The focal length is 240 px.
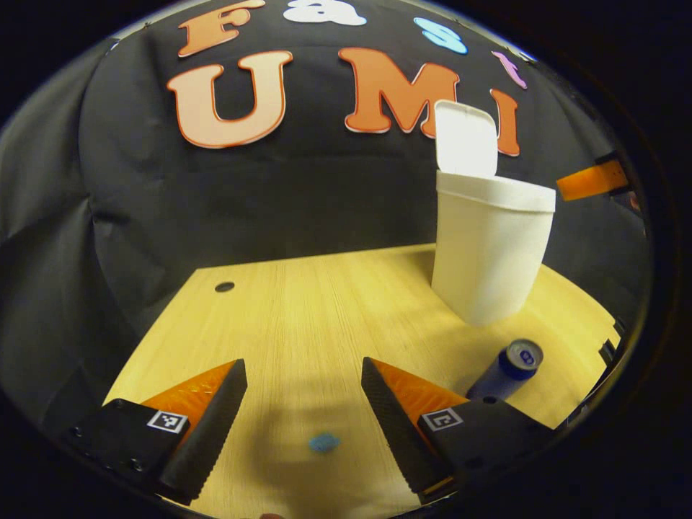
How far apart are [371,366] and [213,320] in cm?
36.1

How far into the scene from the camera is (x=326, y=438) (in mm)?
179

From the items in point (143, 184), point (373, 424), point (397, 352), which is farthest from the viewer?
point (143, 184)

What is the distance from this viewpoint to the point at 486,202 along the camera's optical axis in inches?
11.59

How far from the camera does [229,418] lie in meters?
0.082

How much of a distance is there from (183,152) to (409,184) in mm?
581

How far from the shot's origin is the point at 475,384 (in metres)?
0.228

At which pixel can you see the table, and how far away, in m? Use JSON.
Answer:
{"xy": [304, 310], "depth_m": 0.419}

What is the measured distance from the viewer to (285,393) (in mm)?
240

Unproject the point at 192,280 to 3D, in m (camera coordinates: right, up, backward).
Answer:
(-0.413, -0.065, -0.521)

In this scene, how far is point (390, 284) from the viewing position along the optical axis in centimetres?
50.8

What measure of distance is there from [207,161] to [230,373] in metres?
0.540

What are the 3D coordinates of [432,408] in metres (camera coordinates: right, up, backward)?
(0.044, -0.075, -0.079)

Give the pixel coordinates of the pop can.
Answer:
(509, 370)

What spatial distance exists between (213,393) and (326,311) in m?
0.340

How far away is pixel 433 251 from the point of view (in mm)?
654

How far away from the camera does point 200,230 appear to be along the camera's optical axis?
52.7cm

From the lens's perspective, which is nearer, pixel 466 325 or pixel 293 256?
pixel 466 325

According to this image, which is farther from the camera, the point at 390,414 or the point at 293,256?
the point at 293,256
